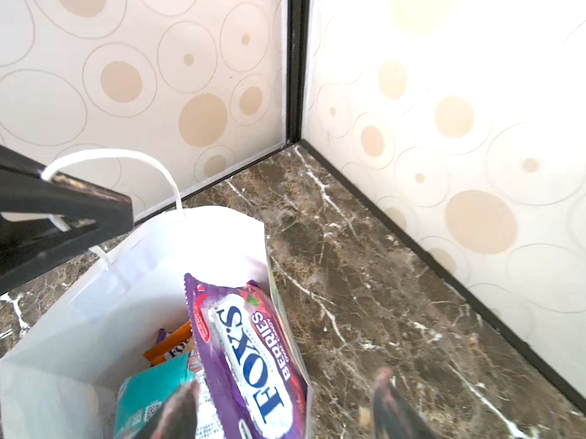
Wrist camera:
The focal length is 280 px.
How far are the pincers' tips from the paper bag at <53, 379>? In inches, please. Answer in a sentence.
Distance from the claw tips to the paper bag at <53, 379> is estimated at 8.0 inches.
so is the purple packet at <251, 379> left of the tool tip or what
Yes.
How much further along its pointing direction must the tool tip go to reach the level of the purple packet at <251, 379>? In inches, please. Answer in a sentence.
For the fingertips to be even with the purple packet at <251, 379>, the arm must advance 2.7 inches.
